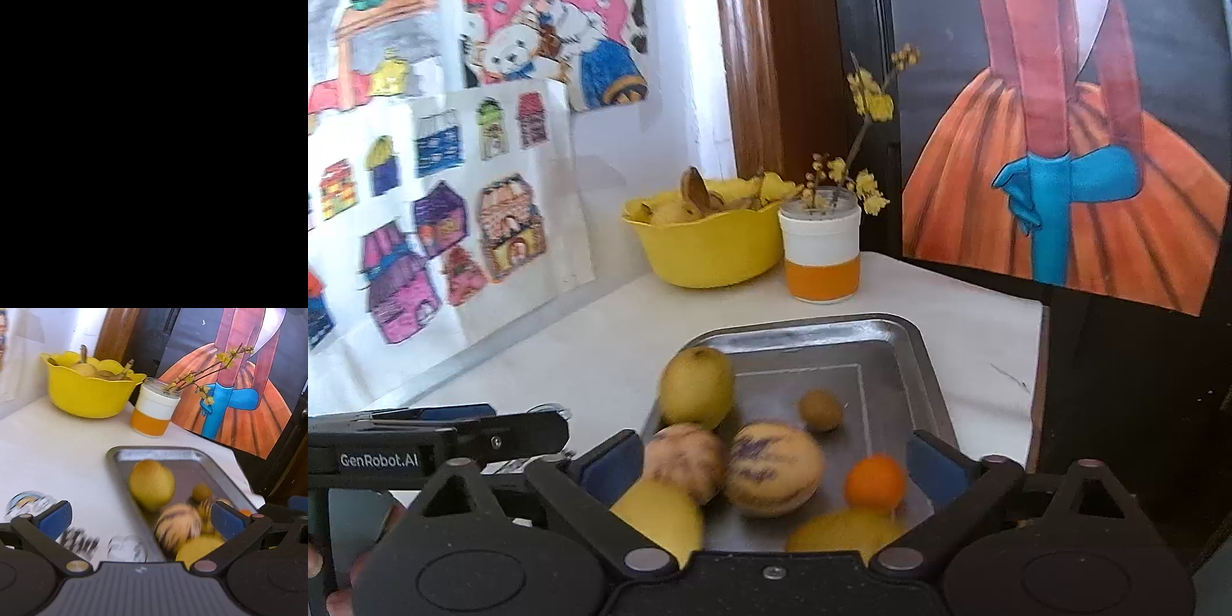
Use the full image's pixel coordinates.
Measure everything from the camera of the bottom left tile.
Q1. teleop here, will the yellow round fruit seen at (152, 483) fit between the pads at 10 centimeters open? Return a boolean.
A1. true

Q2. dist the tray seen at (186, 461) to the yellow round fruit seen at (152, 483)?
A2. About 16.4 centimeters.

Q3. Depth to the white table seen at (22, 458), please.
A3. 25.6 centimeters from the camera.

